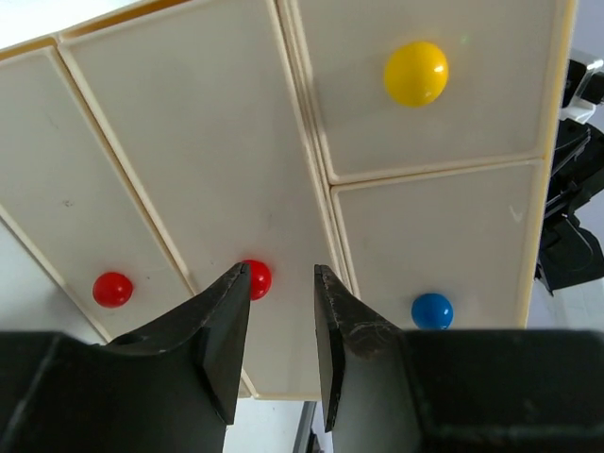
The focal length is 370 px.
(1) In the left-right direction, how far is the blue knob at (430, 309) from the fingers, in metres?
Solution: right 0.070 metres
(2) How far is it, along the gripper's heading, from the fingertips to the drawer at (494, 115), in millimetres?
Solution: 27 millimetres
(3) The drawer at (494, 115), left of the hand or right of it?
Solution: right
